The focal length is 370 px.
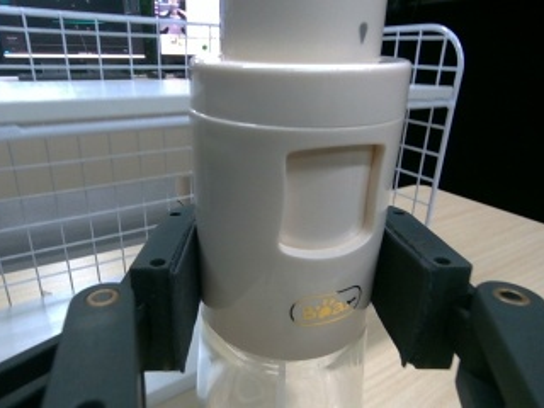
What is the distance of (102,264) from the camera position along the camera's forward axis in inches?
15.50

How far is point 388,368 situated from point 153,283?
0.273 metres

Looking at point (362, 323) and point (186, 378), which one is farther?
point (186, 378)

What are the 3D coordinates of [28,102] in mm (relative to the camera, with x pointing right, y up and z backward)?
(-105, 44, -153)

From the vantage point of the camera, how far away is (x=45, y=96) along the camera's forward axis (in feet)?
0.558

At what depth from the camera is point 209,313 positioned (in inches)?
3.28

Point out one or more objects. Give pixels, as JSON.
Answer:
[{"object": "cream-capped clear bottle", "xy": [294, 230]}]

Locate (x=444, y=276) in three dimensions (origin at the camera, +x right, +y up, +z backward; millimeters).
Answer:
(33, -14, -71)

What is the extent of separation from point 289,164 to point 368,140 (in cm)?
1.4

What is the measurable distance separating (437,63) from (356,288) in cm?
138.0

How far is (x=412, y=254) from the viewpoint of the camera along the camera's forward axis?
3.04 inches

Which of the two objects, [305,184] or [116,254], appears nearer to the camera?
[305,184]

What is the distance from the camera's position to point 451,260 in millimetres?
73

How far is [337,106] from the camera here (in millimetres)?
62

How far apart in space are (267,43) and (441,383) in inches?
11.67

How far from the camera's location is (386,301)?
0.284 ft

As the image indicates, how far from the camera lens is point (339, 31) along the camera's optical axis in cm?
6.6

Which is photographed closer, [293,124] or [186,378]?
[293,124]
